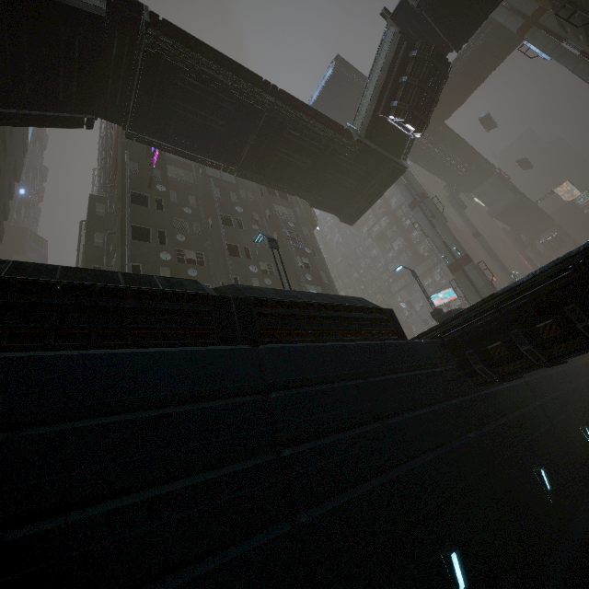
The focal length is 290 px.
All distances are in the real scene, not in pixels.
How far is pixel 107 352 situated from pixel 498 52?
46.6 metres

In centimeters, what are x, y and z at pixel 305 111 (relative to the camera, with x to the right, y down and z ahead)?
(62, -1079, 1739)

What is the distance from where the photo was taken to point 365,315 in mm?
9102

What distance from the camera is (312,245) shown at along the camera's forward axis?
30281mm

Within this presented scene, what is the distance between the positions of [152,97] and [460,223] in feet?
248

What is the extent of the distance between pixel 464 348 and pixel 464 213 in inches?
1823

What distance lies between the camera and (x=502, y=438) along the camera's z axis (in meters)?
8.67

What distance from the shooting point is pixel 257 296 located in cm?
709

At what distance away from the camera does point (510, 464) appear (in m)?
8.54

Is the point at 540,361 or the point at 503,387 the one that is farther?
the point at 503,387

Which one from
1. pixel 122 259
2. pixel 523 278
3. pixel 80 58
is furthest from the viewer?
pixel 122 259

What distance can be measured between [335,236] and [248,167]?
52.9 meters

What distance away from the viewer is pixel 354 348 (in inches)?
284

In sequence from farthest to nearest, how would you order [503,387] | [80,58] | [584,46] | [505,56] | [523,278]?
[505,56]
[584,46]
[80,58]
[503,387]
[523,278]

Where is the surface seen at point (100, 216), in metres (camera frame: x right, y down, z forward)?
(-14.45, -5.80, 21.97)

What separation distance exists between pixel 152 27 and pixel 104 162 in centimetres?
1557

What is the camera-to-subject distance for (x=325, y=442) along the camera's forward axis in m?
5.34

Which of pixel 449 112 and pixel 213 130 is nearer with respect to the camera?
pixel 213 130

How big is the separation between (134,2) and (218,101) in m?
4.50

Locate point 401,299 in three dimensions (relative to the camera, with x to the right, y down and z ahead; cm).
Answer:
(2046, 97, 5619)

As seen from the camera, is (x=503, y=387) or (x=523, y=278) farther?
(x=503, y=387)

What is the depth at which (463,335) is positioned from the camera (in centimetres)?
905

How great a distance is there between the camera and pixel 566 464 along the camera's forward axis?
10453 mm
